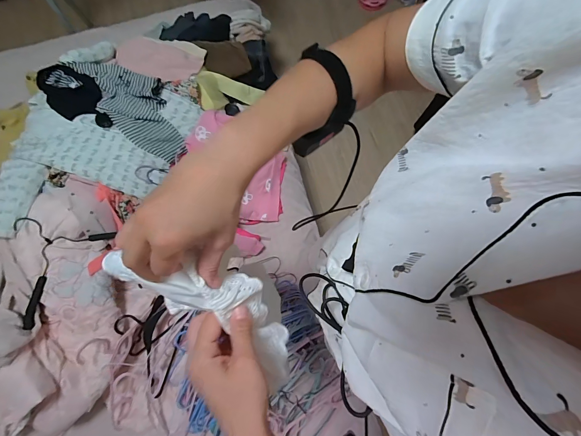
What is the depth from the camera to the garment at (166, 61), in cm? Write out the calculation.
Opposite edges: (116, 54), (203, 65)
Physical size across the view ≈ 27.6 cm
Size in pixels = √((203 − 116)² + (65 − 54)²) = 88 px
Focal length ≈ 300 px
Depth = focal length × physical size ÷ size in pixels = 300 × 27.6 ÷ 88 = 94.1 cm
